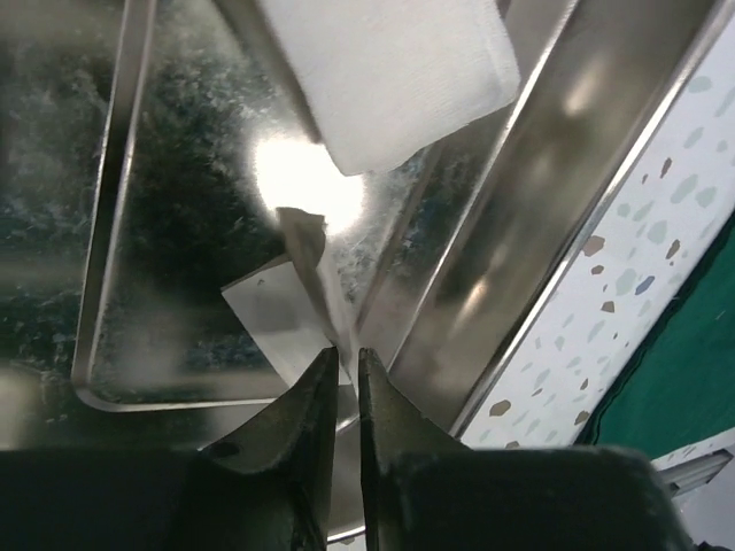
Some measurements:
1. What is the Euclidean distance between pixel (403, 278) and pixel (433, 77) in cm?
8
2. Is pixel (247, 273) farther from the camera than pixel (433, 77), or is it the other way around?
pixel (247, 273)
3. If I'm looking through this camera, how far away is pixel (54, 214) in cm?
11
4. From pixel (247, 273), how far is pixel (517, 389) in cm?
19
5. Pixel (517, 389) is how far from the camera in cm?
27
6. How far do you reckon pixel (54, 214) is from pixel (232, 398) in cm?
9
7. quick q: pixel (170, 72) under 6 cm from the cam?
no
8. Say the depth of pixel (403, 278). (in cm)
17
